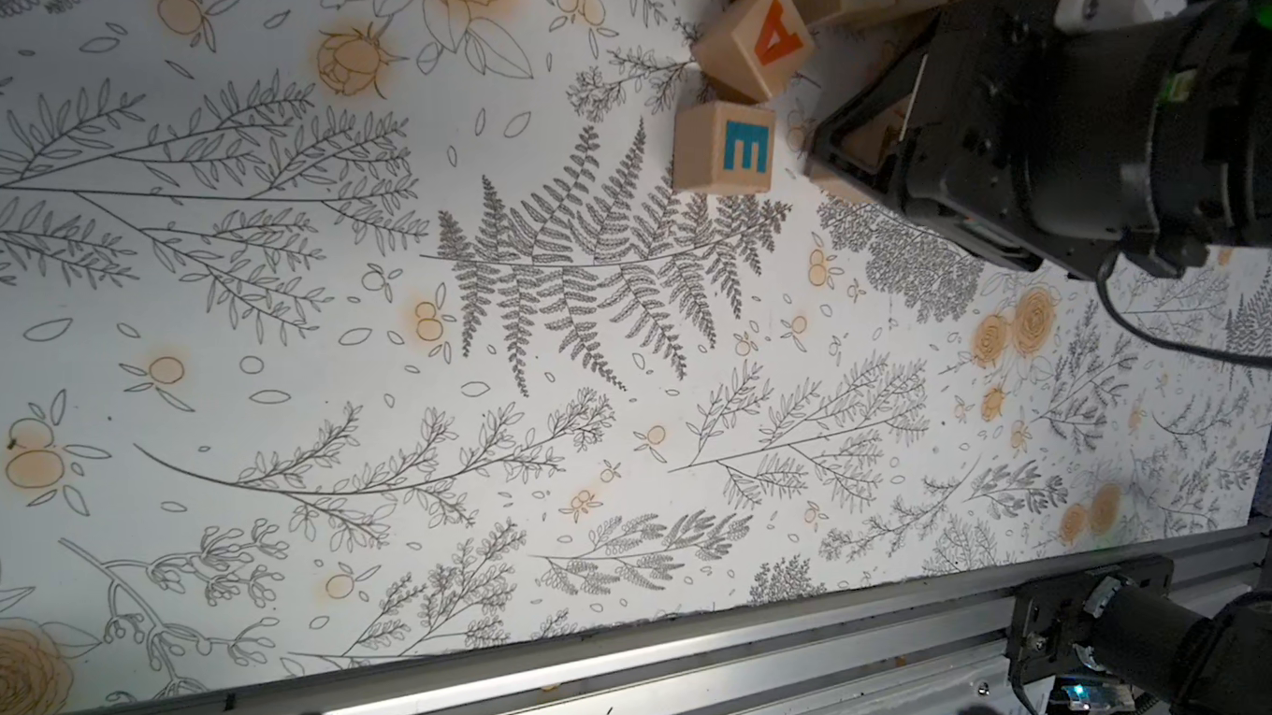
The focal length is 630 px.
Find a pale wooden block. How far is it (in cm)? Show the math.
Location: (723, 132)
Opposite edges: (675, 146), (774, 150)
Apparent size = √((774 − 675)² + (150 − 146)²) = 99 px
True size ≈ 3.9 cm
Distance from the camera = focal length × true size ÷ apparent size = 630 × 3.9 ÷ 99 = 24.8 cm
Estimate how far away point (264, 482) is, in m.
0.214
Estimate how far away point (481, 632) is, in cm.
26.1
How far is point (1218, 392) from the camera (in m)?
0.524
